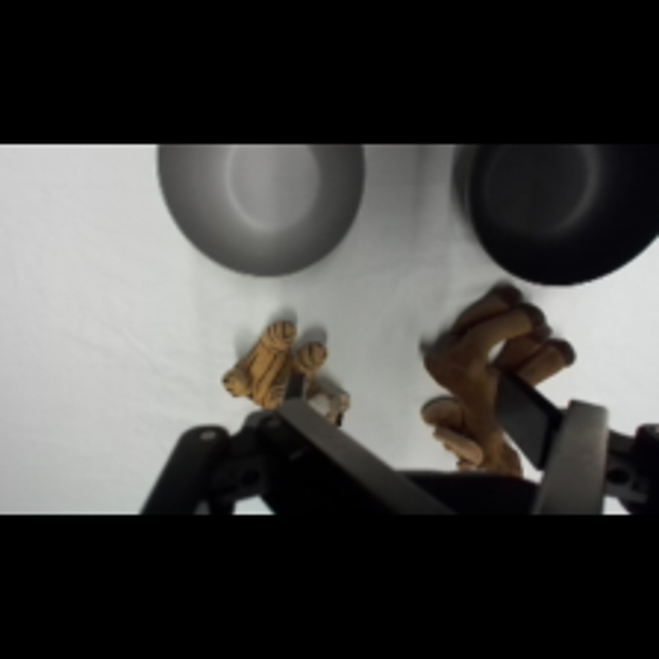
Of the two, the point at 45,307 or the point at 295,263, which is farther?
the point at 45,307

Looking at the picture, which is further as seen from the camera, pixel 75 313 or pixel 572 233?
pixel 75 313

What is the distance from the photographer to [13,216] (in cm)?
37.3

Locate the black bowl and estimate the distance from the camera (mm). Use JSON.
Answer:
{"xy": [566, 213], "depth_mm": 352}

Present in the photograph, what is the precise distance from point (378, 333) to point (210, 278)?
194 mm

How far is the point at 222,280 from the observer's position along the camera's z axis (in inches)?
15.26

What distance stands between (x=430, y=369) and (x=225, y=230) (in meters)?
0.252

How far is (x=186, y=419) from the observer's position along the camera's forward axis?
0.442 meters

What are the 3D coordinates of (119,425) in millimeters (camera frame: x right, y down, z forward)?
(-267, 115, 448)

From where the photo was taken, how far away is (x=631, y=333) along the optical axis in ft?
1.277

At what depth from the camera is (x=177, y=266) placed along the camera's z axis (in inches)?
15.12

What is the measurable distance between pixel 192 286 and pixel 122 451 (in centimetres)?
24.7

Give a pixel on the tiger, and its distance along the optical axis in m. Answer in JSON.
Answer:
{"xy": [280, 372], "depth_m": 0.384}

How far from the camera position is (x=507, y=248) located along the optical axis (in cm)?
34.6

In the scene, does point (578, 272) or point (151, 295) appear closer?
point (578, 272)

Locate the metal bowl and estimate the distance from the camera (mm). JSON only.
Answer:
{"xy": [260, 207], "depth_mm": 364}

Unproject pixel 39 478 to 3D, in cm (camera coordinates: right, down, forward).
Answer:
(-39.2, 19.5, 47.9)

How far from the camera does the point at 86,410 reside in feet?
1.456

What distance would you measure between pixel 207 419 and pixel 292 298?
0.622ft

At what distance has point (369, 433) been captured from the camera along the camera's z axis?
1.445ft
